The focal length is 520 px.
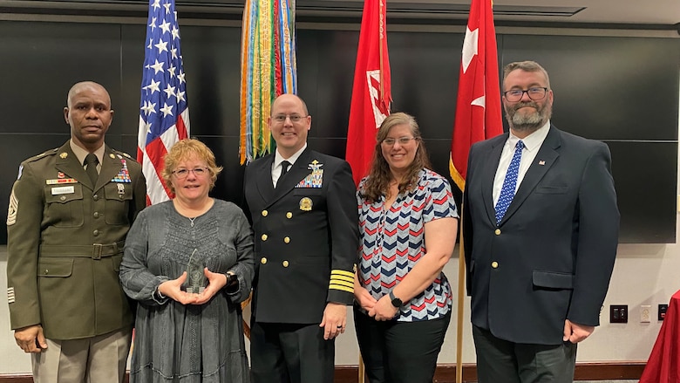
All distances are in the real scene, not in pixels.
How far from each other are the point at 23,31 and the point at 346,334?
8.81 ft

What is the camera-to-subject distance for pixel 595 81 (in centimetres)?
329

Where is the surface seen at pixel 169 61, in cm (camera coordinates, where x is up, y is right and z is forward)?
(64, -84, 259)

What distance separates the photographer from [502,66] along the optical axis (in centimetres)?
327

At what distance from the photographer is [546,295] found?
1722mm

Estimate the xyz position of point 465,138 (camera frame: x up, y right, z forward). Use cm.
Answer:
(27, 63, 261)

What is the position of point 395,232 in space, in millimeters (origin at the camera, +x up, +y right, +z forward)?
(-150, 203, 1916)

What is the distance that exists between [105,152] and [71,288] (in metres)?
0.54

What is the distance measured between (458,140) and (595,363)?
2054 mm

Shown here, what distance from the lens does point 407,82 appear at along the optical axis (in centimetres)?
322

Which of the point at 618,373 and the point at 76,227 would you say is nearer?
the point at 76,227

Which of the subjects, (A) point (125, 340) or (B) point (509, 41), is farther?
(B) point (509, 41)

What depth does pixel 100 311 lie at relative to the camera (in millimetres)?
1971

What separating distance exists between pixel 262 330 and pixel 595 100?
257 centimetres

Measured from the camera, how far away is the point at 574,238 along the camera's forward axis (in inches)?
67.8

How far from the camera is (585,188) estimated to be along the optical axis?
167 cm

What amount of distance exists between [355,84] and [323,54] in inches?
23.1

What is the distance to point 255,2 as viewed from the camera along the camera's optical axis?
2539mm

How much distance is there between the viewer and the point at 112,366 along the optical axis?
6.66 feet

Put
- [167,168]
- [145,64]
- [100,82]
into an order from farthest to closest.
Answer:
1. [100,82]
2. [145,64]
3. [167,168]

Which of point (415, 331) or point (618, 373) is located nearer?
point (415, 331)

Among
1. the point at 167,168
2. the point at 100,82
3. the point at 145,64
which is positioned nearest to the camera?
the point at 167,168

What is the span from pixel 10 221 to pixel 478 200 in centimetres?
173
